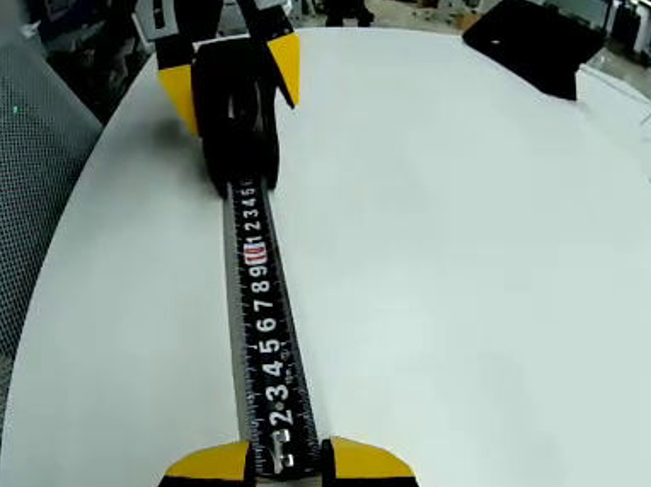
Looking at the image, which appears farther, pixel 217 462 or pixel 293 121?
pixel 293 121

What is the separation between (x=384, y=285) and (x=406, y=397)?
2.28 inches

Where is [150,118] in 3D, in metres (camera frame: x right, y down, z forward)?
(-0.162, -0.121, 0.298)

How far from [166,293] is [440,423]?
142 mm

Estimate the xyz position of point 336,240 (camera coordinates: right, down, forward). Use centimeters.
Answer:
(0.6, -0.1, 19.5)

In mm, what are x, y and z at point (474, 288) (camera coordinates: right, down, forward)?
(79, 23, 178)

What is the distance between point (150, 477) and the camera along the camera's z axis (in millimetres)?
107

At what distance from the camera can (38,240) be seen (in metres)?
0.21

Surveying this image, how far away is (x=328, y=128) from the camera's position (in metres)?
0.28

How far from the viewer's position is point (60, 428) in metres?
0.11

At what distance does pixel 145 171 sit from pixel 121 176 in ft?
0.07

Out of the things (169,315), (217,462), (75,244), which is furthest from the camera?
(75,244)

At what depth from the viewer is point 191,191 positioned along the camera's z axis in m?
0.22

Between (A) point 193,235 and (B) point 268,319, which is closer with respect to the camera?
(B) point 268,319

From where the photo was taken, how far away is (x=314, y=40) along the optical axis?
462mm

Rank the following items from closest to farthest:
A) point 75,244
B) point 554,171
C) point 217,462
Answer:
point 217,462, point 75,244, point 554,171

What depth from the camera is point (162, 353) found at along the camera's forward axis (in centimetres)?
14.5

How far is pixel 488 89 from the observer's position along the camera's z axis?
373 millimetres

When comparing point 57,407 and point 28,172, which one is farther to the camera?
point 28,172

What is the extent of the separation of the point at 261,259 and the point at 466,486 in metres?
0.14

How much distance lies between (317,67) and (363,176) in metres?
0.21

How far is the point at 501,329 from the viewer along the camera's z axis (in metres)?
0.16

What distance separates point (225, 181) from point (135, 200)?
0.216ft
